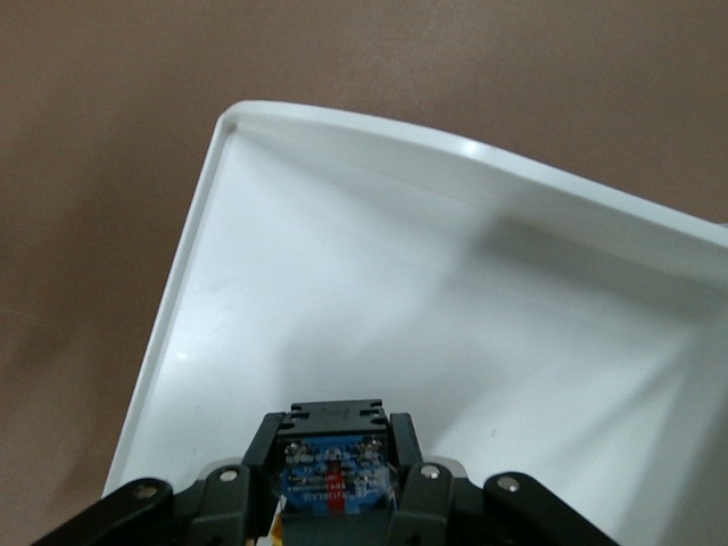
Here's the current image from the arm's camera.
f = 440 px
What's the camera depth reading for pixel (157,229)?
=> around 0.245 m
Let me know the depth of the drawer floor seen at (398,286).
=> around 0.172 m
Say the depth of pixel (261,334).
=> around 0.170 m
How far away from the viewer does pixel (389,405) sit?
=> around 0.173 m
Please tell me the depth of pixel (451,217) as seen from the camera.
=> around 0.170 m
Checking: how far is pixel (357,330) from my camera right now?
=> around 0.172 m
